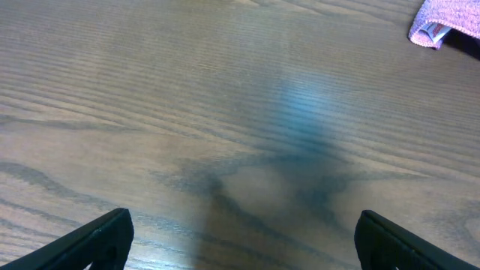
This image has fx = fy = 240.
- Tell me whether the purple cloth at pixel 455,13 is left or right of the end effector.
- Right
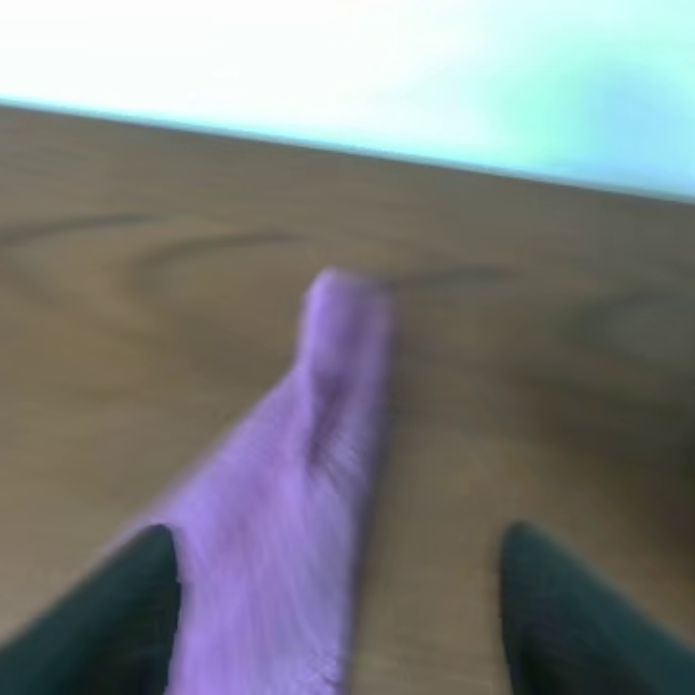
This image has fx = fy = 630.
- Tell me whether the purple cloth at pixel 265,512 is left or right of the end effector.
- Left
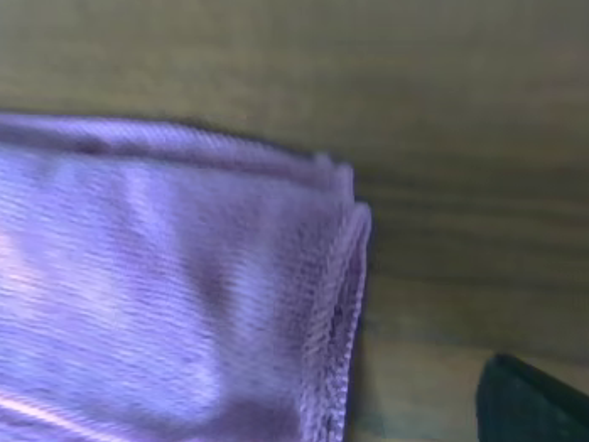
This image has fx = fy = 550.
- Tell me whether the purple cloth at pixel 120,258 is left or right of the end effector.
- Left
